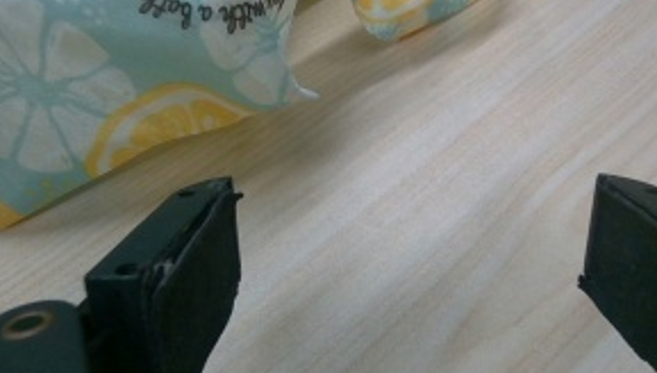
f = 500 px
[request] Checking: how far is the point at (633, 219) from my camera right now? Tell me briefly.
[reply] Maybe 8 centimetres.
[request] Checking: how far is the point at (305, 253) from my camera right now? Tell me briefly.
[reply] Maybe 14 centimetres.
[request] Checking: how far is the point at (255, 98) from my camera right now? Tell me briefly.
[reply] Maybe 12 centimetres.
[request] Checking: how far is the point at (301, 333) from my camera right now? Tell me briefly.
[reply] Maybe 13 centimetres.
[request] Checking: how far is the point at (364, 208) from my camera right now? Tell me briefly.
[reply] Maybe 14 centimetres.
